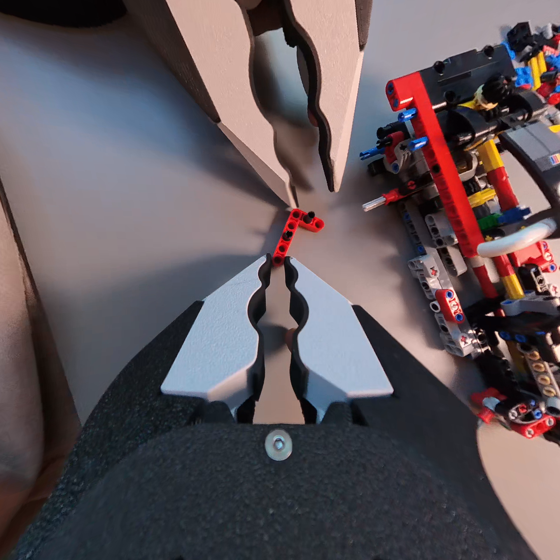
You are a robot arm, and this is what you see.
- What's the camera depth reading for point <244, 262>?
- 6.1 inches
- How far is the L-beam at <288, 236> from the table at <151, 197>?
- 3.5 inches
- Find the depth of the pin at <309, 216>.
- 6.0 inches
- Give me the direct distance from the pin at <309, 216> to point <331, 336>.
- 3.7 inches
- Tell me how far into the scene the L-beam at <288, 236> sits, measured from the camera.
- 6.0 inches
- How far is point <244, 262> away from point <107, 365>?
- 4.0 inches
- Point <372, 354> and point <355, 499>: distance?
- 1.5 inches
